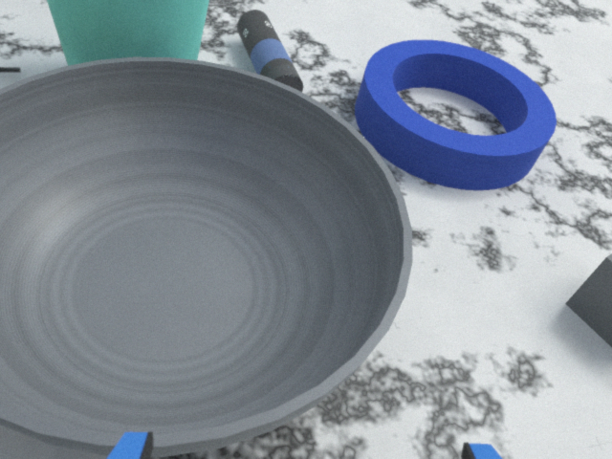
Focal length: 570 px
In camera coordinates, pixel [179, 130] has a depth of twenty-six centimetres.
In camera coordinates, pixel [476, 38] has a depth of forty-two centimetres.
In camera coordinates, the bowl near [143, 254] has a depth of twenty-three centimetres.
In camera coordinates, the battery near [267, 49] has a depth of thirty-three centimetres.
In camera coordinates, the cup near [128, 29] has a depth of twenty-five centimetres.
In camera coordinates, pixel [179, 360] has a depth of twenty-one centimetres.
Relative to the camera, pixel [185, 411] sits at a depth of eighteen centimetres.
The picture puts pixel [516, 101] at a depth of thirty-three centimetres.
